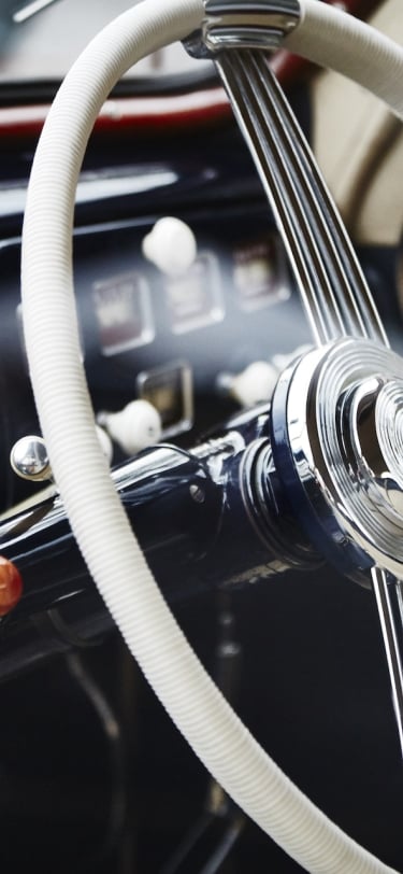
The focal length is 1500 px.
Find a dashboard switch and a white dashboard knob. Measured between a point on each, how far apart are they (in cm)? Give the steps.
Dashboard switch: at (250, 383), depth ≈ 89.6 cm
White dashboard knob: at (133, 426), depth ≈ 81.5 cm
Gap across the image ≈ 7.1 cm
Depth gap = 89.6 - 81.5 = 8.1 cm
Total distance = √(gap across the image² + depth gap²) = √(7.1² + 8.1²) = 10.8 cm
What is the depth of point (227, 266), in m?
0.895
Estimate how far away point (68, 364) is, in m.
0.544
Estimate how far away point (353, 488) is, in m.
0.620
